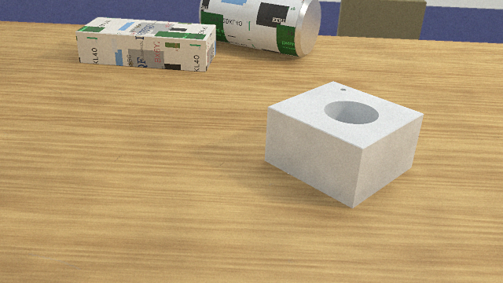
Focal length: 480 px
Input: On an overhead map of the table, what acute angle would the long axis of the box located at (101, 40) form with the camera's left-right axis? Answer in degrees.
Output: 6 deg
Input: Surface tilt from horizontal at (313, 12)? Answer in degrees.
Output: 90 deg
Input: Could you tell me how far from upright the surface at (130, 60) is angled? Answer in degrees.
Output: 0 deg
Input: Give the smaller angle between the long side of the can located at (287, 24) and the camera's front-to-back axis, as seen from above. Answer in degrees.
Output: 64 deg
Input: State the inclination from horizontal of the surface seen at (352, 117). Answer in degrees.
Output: 90 deg
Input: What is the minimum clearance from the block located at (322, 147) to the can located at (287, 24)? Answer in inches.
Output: 5.8 inches
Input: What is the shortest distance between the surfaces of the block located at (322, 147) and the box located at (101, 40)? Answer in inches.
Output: 6.1 inches
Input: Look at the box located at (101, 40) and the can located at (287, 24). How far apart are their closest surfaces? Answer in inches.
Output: 0.6 inches
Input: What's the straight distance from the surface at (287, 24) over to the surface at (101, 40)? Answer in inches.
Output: 7.2 inches
